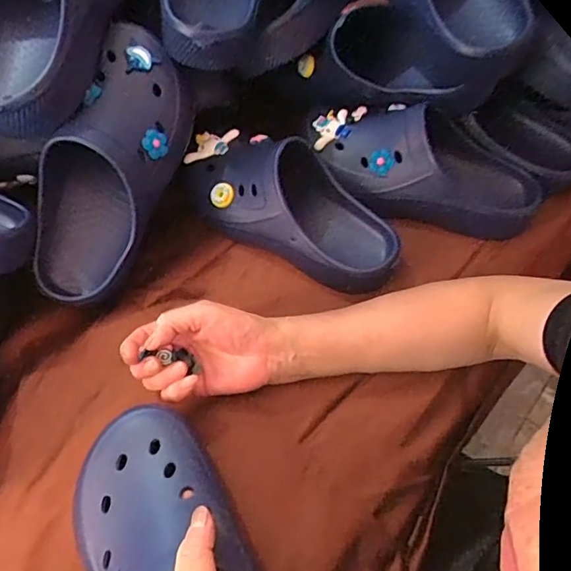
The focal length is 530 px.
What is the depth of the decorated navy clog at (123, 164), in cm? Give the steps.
Edge pixels: (163, 48), (44, 294)
Physical size ≈ 25.3 cm
Apparent size = sqrt((163 - 44)^2 + (294 - 48)^2) = 273 px
Distance from the camera = focal length * physical size / apparent size = 530 * 25.3 / 273 = 49.1 cm
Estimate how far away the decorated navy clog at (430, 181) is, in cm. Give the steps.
Edge pixels: (346, 123), (512, 237)
Physical size ≈ 21.2 cm
Apparent size = sqrt((512 - 346)^2 + (237 - 123)^2) = 201 px
Distance from the camera = focal length * physical size / apparent size = 530 * 21.2 / 201 = 55.9 cm
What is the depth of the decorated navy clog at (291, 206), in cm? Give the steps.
Edge pixels: (183, 165), (392, 272)
Physical size ≈ 23.3 cm
Apparent size = sqrt((392 - 183)^2 + (272 - 165)^2) = 235 px
Distance from the camera = focal length * physical size / apparent size = 530 * 23.3 / 235 = 52.5 cm
